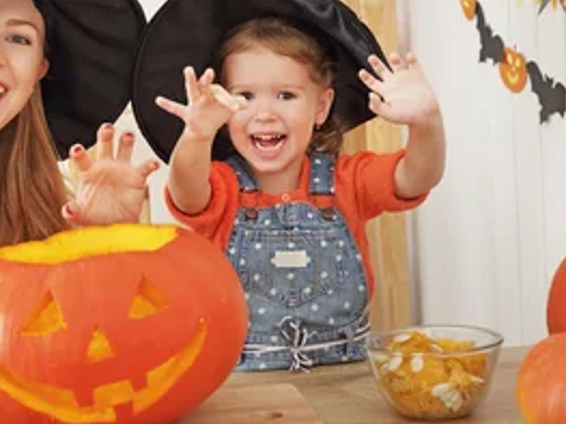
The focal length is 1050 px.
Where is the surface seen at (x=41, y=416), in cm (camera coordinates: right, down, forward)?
(-21, 18, 94)

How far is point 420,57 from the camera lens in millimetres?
2248

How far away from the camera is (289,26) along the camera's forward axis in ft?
5.07

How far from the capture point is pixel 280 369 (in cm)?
146

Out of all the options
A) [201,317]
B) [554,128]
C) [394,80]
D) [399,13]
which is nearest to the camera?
[201,317]

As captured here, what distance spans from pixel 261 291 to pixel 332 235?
0.45 feet

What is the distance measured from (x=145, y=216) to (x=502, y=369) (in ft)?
4.08

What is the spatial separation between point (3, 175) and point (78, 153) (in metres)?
0.32

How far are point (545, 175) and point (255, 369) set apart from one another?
0.58 meters

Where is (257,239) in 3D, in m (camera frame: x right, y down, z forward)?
(-0.04, 0.04, 1.55)

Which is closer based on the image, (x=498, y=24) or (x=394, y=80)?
(x=394, y=80)

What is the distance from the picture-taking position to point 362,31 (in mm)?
1476

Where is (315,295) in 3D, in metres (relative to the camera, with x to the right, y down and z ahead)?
(0.05, 0.12, 1.54)

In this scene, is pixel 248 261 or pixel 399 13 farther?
pixel 399 13

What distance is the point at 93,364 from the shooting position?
0.92 meters

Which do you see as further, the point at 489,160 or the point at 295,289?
the point at 489,160

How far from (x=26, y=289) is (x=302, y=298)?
0.66m

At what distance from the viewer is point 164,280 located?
0.96 m

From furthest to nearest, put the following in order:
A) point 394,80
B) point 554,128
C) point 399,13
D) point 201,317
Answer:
point 399,13 → point 554,128 → point 394,80 → point 201,317

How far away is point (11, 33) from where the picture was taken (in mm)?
1345

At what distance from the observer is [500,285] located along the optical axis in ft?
6.26

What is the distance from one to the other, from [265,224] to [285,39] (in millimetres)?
275

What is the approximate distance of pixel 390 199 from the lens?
5.21 ft
